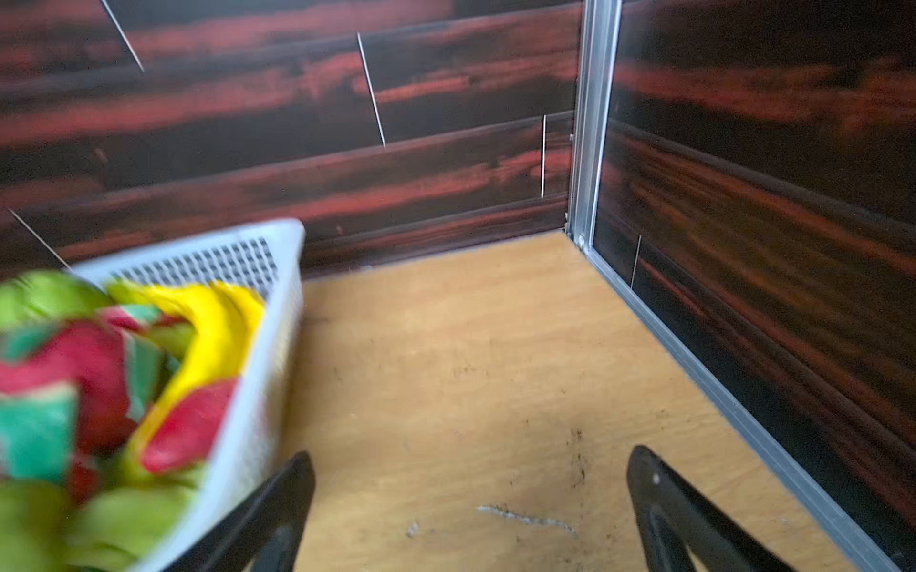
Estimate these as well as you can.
Would it be wrong to say the fake fruits seen at [99, 366] is in the right half of the picture?
Yes.

The fake fruits seen at [99, 366] should sit in the middle of the final image. Adding canvas is not allowed, only trimming: which side, right or left?
Right.

